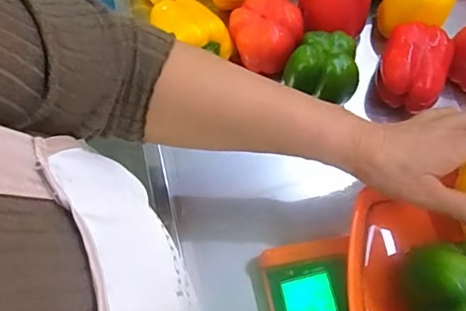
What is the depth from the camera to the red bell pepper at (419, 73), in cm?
56.5
